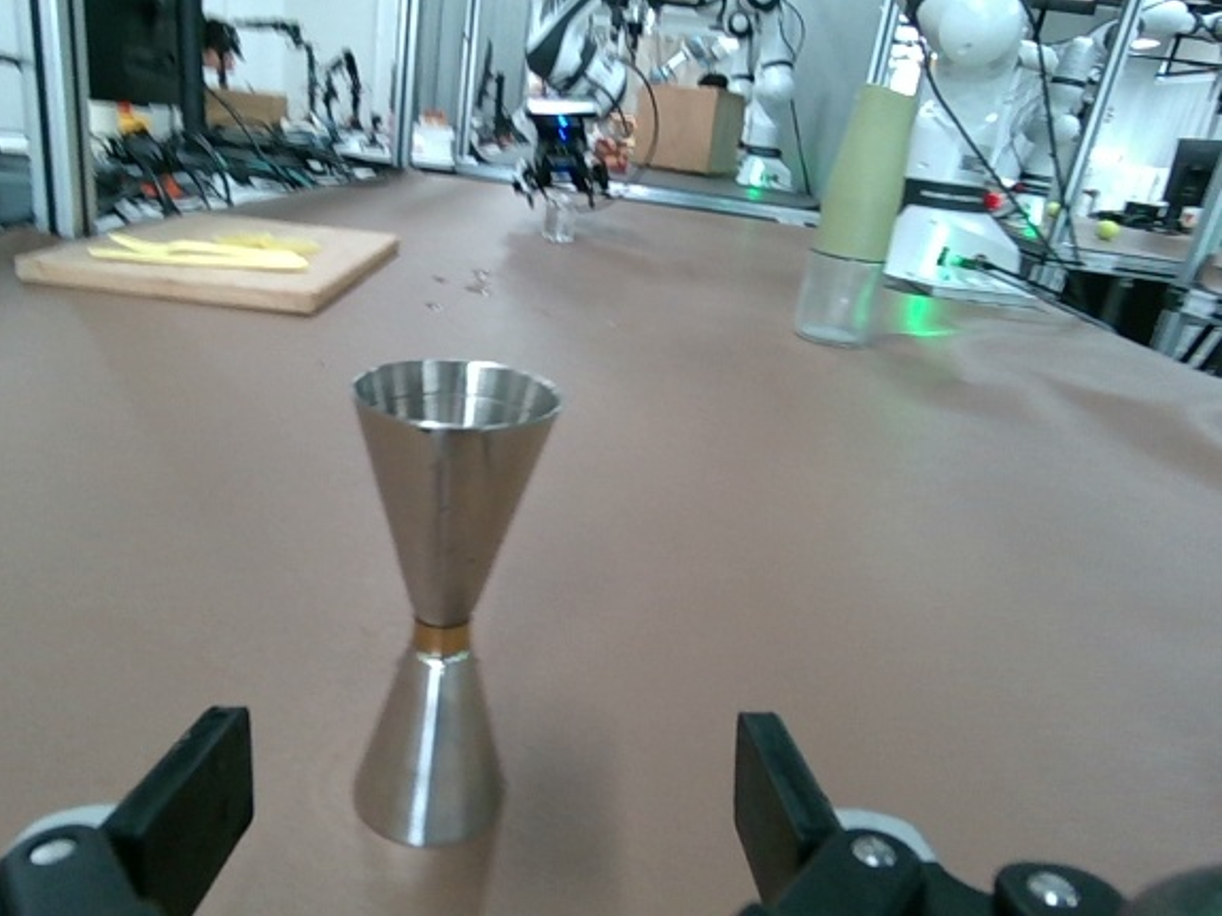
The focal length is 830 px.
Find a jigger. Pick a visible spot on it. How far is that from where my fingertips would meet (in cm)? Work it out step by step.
Where the fingertips would meet: pixel (497, 726), depth ~ 16.4 cm
Jigger: pixel (453, 428), depth ~ 16.9 cm
Ahead = object depth - fingertip depth = 16.9 - 16.4 = 0.5 cm
Right of the fingertips ~ -0.9 cm
Down from the fingertips ~ -6.0 cm
Total distance = sqrt(ahead**2 + right**2 + down**2) = sqrt(0.5**2 + (-0.9)**2 + (-6.0)**2) = 6.1 cm
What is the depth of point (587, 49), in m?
1.218
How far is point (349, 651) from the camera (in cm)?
27.5
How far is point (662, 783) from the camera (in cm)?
23.7
